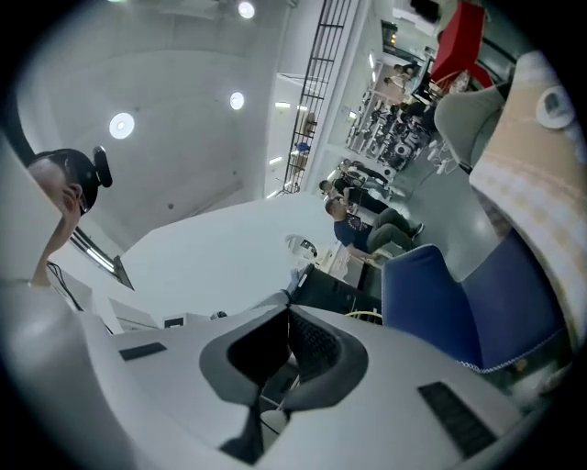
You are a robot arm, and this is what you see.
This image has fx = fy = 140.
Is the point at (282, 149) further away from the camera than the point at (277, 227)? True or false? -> True.
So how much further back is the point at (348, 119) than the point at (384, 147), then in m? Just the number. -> 0.64
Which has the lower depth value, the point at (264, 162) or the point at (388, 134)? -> point at (388, 134)
